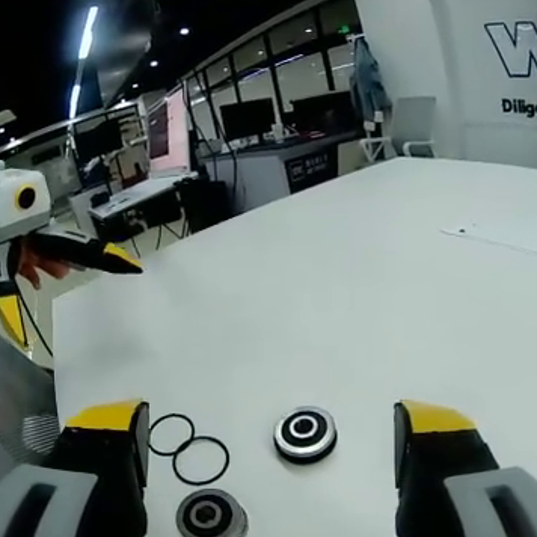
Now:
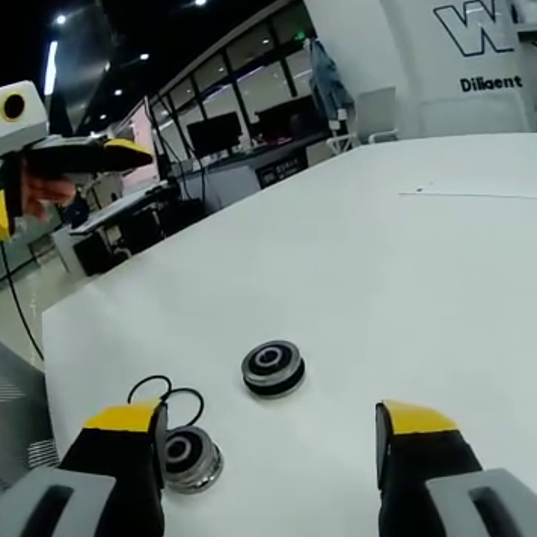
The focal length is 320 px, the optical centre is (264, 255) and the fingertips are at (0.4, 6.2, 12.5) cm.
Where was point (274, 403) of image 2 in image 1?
[304, 473]
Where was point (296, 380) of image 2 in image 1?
[328, 452]
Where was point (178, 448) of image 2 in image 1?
[207, 513]
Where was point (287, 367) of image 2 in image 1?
[321, 440]
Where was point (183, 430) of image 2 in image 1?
[210, 492]
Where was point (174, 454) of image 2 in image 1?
[202, 519]
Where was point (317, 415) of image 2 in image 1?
[344, 482]
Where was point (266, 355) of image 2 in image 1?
[301, 424]
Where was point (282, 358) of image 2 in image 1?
[318, 430]
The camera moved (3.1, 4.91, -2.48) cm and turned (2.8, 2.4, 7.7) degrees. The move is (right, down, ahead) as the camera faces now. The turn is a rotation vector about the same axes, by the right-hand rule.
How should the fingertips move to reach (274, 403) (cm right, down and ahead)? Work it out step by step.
Same point in image 1: (304, 473)
Lens distortion: too large to triangulate
Depth by eye ≈ 19.4 cm
Right of the camera ≈ 0.7 cm
Down from the camera ≈ 9.7 cm
Offset = (right, down, depth) - fingertips = (0.7, 9.7, 19.4) - (0.4, 6.2, 12.5) = (0.3, 3.5, 6.9) cm
Between the fingers? no
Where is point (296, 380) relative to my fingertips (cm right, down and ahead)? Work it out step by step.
Same point in image 1: (328, 452)
Lens distortion: too large to triangulate
Depth by eye ≈ 19.9 cm
Right of the camera ≈ 2.1 cm
Down from the camera ≈ 8.3 cm
Offset = (right, down, depth) - fingertips = (2.1, 8.3, 19.9) - (0.4, 6.2, 12.5) = (1.7, 2.1, 7.4) cm
Between the fingers? no
